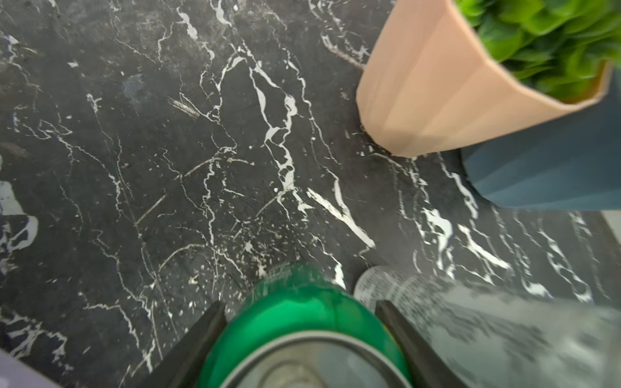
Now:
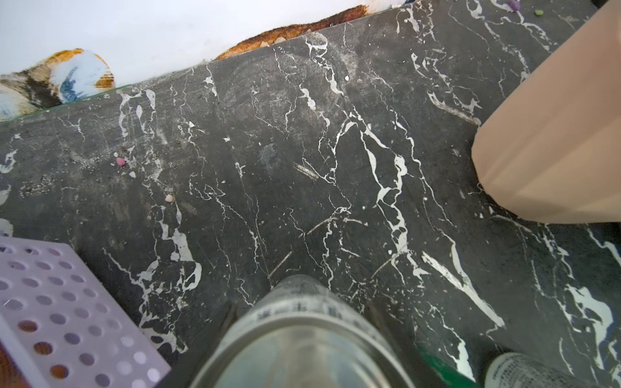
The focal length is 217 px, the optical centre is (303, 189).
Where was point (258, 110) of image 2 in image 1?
[120, 32]
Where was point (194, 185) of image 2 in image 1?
[21, 121]
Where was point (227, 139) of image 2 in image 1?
[74, 64]
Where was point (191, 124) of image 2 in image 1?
[13, 40]
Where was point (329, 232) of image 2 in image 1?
[211, 173]
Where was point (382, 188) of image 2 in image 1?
[271, 128]
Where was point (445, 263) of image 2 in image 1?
[328, 197]
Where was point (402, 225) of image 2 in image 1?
[289, 164]
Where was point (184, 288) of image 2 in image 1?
[11, 248]
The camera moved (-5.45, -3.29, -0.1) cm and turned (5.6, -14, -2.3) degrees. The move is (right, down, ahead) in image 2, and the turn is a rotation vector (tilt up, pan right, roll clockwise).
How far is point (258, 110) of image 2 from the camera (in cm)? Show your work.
In image 1: (120, 32)
Lens distortion: small, but non-square pixels can throw off triangulation
Depth by eye ≈ 23.2 cm
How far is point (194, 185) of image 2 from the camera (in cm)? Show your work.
In image 1: (21, 121)
Lens distortion: small
Without the rotation = (21, 121) rotated by (-5.6, 14, 2.3) degrees = (137, 148)
Disparity in x = 137 - 194 = -57 px
Pixels from centre = 137 - 303 = -166 px
Depth = (focal length × move right - pixels from centre × move ahead) / disparity = (217 × (-5.45) - (-166) × (-0.1)) / (-57) = (-1182.65 - 16.6) / (-57) = -1199.25 / (-57) = 21.0 cm
